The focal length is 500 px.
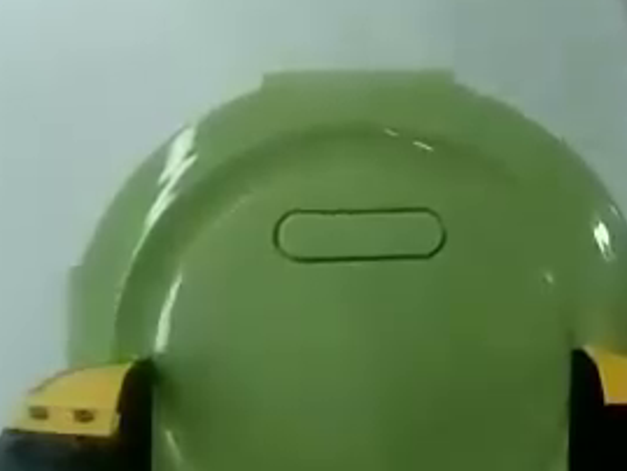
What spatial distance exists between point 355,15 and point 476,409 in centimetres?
17.8

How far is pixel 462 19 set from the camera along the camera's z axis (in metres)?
0.207

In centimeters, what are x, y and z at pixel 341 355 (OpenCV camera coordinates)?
(0.7, 3.0, 12.1)

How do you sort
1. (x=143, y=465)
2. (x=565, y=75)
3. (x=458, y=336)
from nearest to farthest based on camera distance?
(x=143, y=465) < (x=458, y=336) < (x=565, y=75)

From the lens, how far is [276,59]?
21.2cm

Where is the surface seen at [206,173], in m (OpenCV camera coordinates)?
(-0.028, -0.016, 0.126)

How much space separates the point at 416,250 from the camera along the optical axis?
0.399 feet

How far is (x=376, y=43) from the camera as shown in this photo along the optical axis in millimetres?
209

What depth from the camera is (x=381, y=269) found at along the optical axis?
0.122 m

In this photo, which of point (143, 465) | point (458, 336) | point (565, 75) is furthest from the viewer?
point (565, 75)

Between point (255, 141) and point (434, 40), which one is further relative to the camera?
point (434, 40)

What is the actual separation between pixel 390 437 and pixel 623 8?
0.771ft

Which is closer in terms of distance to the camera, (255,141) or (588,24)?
(255,141)

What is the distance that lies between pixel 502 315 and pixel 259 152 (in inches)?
2.95

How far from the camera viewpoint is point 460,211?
0.121 meters

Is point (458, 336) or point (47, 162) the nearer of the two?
point (458, 336)

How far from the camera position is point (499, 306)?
0.385ft

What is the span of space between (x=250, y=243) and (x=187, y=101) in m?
0.115

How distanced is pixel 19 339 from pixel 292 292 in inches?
6.45

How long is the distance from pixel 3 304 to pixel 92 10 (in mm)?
160

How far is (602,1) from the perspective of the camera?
0.202m

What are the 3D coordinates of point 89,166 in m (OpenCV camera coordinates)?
(-0.106, -0.029, 0.214)

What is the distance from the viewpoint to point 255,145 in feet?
0.413
